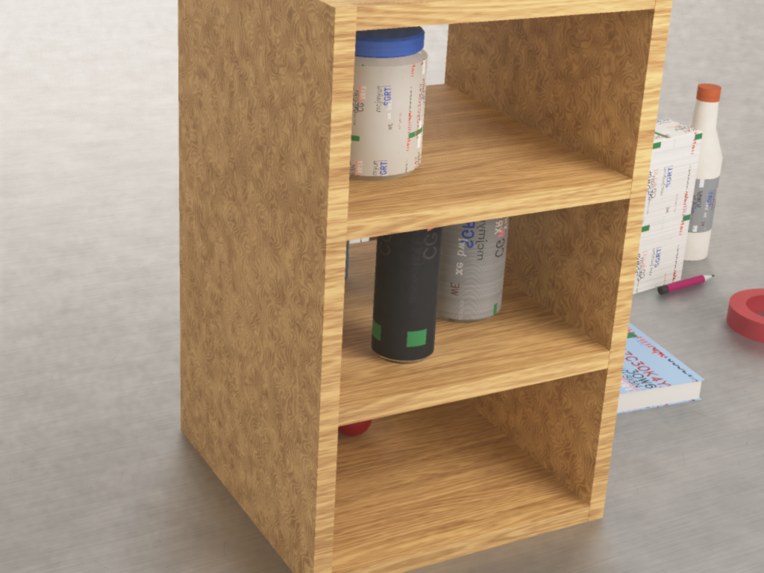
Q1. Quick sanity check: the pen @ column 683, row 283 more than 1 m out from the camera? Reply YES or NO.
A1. YES.

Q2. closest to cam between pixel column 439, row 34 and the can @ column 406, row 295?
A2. The can @ column 406, row 295.

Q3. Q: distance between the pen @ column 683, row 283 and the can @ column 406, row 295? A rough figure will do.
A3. 0.7 m.

